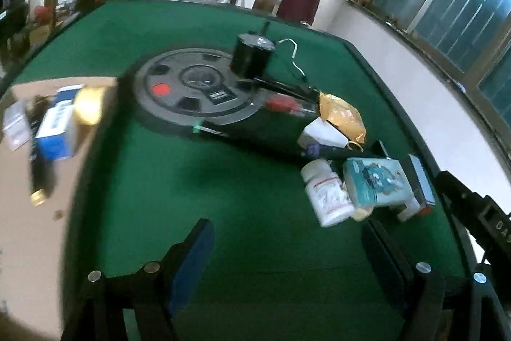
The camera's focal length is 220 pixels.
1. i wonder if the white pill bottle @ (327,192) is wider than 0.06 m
no
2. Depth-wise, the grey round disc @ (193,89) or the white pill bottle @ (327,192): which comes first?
white pill bottle
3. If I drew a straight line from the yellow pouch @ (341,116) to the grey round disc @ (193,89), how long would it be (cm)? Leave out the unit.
19.3
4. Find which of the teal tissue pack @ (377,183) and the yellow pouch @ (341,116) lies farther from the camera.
yellow pouch
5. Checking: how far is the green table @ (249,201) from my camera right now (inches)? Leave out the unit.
7.6
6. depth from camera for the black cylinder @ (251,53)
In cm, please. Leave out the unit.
27.7
